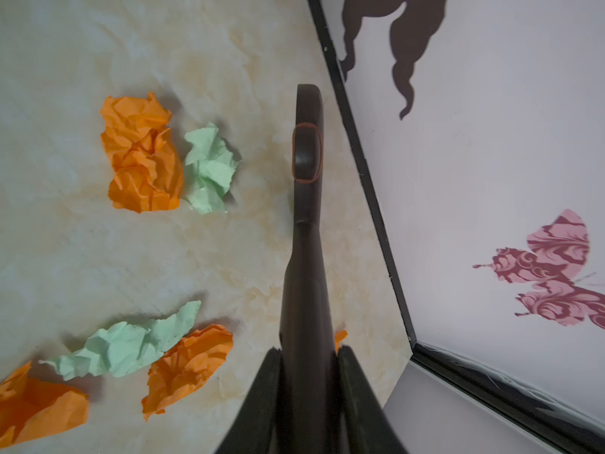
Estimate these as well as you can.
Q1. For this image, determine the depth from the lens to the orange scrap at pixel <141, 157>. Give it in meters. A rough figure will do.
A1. Approximately 0.18 meters.

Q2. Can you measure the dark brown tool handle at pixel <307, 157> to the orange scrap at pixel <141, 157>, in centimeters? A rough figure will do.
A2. Approximately 12 centimeters.

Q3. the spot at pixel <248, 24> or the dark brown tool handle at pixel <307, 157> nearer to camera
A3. The dark brown tool handle at pixel <307, 157>.

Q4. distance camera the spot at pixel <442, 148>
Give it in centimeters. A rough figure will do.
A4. Approximately 30 centimeters.

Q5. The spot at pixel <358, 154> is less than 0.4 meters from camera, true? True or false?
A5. True.

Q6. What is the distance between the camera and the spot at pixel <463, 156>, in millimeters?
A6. Approximately 290 millimeters.

